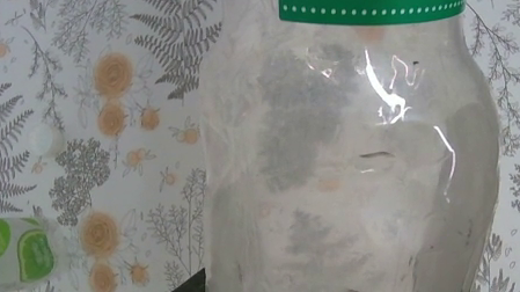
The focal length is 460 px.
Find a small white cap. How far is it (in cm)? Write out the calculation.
Pixel: (46, 139)
Endpoints: (46, 124), (46, 155)
Apparent size = 155 - 124 = 31 px
Actual size ≈ 3.0 cm
Distance = focal length × actual size / apparent size = 460 × 3.0 / 31 = 44.5 cm
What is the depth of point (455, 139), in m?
0.070
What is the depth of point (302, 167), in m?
0.069
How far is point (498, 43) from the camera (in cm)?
34.6
